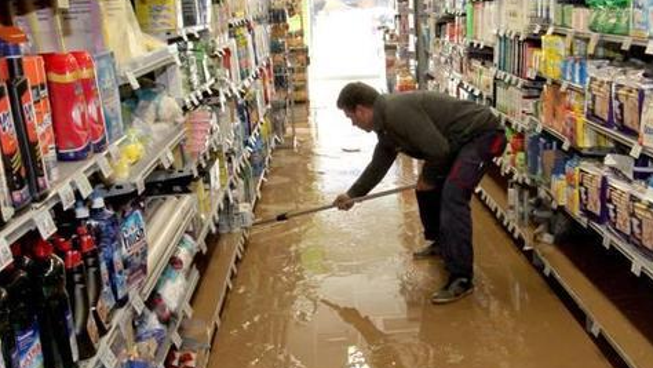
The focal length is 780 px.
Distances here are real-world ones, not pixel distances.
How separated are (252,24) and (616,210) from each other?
5.04m

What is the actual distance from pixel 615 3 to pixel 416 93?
1474mm

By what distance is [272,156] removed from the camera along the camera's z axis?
32.3ft

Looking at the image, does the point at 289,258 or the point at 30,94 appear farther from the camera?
the point at 289,258

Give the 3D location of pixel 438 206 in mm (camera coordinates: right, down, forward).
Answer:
(821, 161, 5683)

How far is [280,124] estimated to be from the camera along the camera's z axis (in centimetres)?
1081

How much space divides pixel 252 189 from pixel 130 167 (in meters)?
4.14

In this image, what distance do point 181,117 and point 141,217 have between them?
45.6 inches

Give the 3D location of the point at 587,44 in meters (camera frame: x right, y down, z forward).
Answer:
(1.57, -0.84, 4.61)

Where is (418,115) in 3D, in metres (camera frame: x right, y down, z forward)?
(0.56, -0.42, 4.81)

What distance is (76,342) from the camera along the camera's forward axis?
238 cm

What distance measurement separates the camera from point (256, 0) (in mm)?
8757

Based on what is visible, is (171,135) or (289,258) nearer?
(171,135)

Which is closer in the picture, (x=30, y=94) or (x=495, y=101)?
(x=30, y=94)

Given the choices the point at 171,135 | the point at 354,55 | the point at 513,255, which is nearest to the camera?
the point at 171,135

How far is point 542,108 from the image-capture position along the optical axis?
206 inches

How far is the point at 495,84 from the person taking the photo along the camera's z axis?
6.81 metres

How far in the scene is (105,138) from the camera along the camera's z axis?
9.08ft

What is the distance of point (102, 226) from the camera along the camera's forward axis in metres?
2.69

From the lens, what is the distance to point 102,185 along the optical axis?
309 cm

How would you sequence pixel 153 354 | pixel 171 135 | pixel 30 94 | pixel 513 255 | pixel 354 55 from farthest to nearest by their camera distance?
pixel 354 55 > pixel 513 255 > pixel 171 135 > pixel 153 354 > pixel 30 94

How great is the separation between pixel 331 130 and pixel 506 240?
6017mm

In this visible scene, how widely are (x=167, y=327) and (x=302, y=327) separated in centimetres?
117
